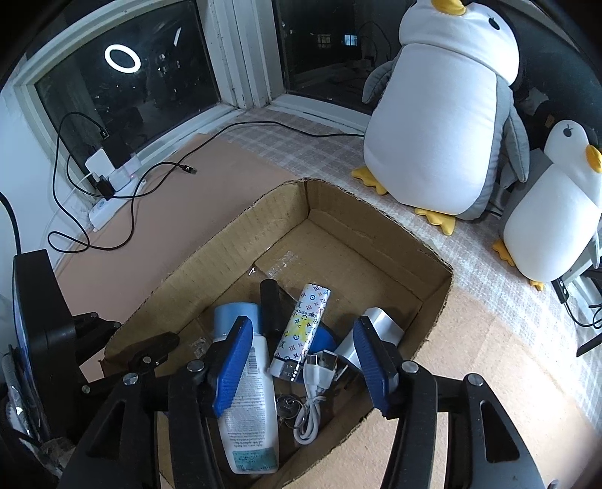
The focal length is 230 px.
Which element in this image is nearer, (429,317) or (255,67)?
(429,317)

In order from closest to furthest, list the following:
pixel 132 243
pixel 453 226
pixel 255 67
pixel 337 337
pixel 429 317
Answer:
pixel 429 317
pixel 337 337
pixel 453 226
pixel 132 243
pixel 255 67

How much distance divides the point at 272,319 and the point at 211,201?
19.9cm

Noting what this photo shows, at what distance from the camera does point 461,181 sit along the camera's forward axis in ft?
0.614

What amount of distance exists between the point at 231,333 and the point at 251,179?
0.855 ft

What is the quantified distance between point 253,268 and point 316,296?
0.257 feet

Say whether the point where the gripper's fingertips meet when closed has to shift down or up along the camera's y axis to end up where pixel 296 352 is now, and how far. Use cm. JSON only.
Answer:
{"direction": "down", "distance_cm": 3.2}

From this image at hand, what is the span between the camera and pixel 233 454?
4.71 inches

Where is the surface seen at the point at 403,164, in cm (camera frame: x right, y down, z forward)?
(10.8, -10.3, 21.6)

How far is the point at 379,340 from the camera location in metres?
0.091

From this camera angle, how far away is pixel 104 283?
24.4cm

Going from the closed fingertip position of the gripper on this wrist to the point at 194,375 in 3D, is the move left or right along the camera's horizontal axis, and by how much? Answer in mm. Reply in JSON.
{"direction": "left", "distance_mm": 39}

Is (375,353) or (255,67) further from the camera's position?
(255,67)

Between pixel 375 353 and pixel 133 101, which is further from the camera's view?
pixel 133 101

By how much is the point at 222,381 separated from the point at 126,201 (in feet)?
1.349

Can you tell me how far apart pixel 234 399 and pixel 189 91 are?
1.870 ft

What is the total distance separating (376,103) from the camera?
9.32 inches

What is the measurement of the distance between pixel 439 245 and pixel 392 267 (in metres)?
0.084

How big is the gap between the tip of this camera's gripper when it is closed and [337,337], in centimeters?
6.9

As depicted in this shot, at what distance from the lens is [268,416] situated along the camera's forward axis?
14.1cm

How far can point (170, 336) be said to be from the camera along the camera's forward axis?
0.184 m

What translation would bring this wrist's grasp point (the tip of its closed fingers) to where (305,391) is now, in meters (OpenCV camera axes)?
(0.002, 0.070, 0.039)

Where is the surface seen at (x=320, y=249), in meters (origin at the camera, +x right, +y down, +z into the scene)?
(0.019, -0.011, 0.234)

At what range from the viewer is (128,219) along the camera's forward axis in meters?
0.302

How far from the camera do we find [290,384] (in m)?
0.172

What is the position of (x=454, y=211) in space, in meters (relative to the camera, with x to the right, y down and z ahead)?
(0.177, -0.057, 0.224)

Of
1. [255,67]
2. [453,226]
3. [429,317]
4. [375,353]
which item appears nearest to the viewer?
[375,353]
